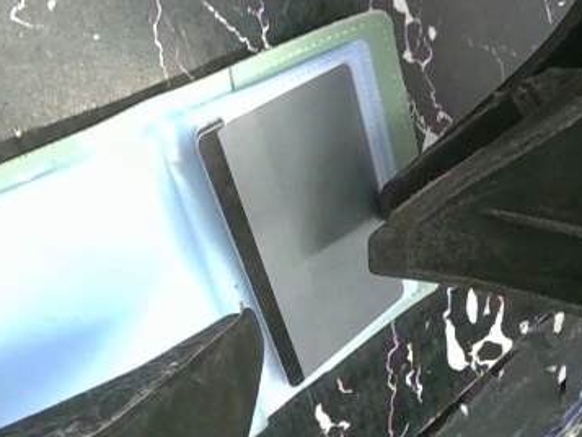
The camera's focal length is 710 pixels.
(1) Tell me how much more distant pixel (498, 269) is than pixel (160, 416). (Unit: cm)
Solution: Approximately 8.7 cm
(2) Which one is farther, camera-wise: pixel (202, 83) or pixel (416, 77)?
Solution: Pixel (416, 77)
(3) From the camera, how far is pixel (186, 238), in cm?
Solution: Approximately 19.3 cm
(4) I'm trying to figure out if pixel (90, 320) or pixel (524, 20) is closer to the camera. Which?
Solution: Pixel (90, 320)
